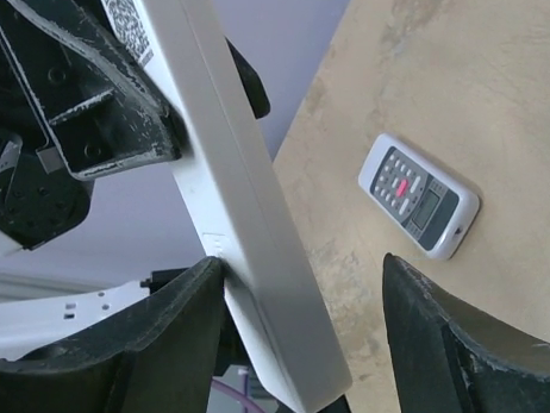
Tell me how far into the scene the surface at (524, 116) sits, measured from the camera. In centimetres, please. Approx. 29.0 centimetres
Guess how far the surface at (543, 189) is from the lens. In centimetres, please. Approx. 26.6 centimetres
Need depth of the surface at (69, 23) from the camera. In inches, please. Approx. 5.8 inches
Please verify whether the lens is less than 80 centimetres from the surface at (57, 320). Yes
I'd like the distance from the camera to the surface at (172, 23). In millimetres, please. Approx. 120 millimetres
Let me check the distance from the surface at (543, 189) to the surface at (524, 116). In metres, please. Approx. 0.054 metres
